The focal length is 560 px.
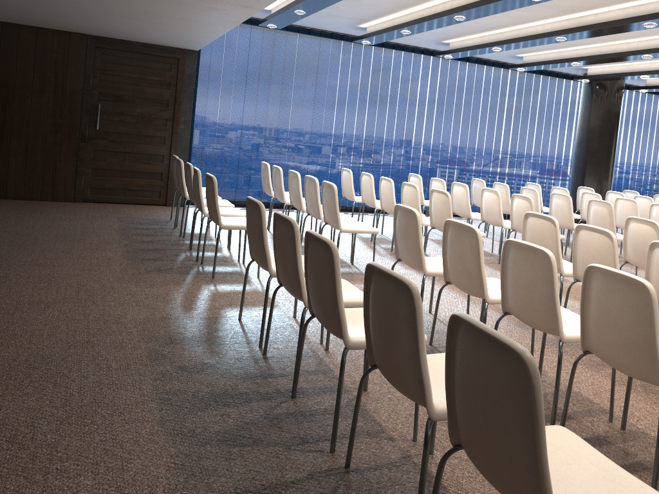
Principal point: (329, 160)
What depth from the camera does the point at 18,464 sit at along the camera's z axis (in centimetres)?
212

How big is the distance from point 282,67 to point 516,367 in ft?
28.0

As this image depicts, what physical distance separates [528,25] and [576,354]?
5.16 meters

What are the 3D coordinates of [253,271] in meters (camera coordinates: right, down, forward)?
(-0.72, 1.05, 5.35)

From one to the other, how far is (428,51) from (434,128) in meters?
1.45

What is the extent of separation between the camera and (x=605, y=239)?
3939 mm

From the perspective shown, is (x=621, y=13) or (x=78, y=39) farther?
(x=78, y=39)

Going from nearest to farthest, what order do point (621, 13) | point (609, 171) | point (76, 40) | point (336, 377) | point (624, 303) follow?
point (624, 303)
point (336, 377)
point (621, 13)
point (76, 40)
point (609, 171)

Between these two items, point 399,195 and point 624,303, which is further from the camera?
point 399,195

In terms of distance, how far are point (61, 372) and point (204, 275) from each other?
7.01ft

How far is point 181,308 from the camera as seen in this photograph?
4.08 metres

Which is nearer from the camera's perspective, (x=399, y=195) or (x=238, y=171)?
(x=238, y=171)

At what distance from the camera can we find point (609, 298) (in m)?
2.45

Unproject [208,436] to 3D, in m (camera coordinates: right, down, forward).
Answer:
(-0.52, 1.20, 2.44)

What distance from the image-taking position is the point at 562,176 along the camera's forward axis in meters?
12.0

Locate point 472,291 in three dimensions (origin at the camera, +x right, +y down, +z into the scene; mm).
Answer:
(890, 819, 3506)

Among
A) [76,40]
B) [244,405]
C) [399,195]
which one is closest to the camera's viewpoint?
[244,405]

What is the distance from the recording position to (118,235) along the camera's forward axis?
6307mm

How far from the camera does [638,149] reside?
1285cm

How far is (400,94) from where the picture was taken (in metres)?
10.4

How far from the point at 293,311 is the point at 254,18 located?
6.25 m

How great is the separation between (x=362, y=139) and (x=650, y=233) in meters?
5.80

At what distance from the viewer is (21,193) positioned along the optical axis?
7991 millimetres
